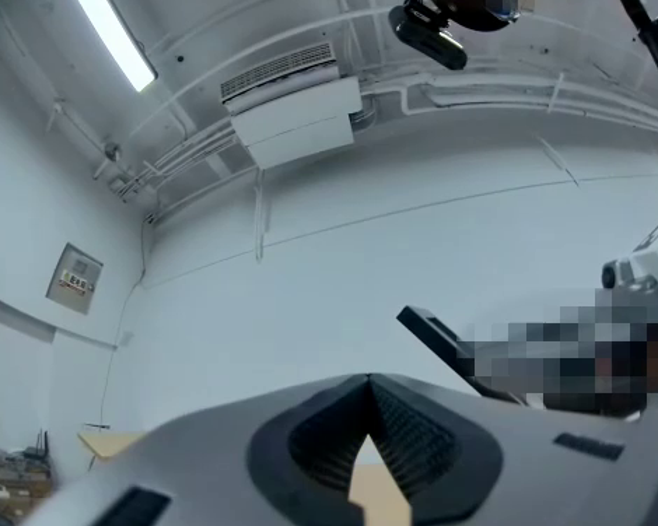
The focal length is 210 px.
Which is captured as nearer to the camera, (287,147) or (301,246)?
(301,246)

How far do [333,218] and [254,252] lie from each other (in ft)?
2.115

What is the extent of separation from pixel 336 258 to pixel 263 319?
0.589 m

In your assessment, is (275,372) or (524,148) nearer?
(275,372)

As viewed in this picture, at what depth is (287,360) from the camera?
1102 mm

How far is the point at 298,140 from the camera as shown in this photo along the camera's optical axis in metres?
1.593

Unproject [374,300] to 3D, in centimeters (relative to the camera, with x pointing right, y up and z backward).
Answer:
(24.2, -20.1, -110.5)

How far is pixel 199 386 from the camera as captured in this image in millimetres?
1195

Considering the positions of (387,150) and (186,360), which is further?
(387,150)

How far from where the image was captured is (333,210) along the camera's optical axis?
5.022 feet

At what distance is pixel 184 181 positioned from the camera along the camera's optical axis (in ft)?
7.029

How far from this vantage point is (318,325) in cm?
114.3

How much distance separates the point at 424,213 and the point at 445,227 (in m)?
0.173

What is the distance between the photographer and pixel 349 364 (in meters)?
0.986

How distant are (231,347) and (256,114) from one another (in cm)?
162.4

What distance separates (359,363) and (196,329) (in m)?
1.206

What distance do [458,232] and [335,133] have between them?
1203 mm

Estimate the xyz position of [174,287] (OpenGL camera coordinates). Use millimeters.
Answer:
(-1402, -204, -1746)

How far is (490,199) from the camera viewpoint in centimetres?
116.1

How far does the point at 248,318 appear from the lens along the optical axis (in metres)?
1.319

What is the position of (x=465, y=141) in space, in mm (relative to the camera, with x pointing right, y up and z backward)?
(1176, 1119, -1510)
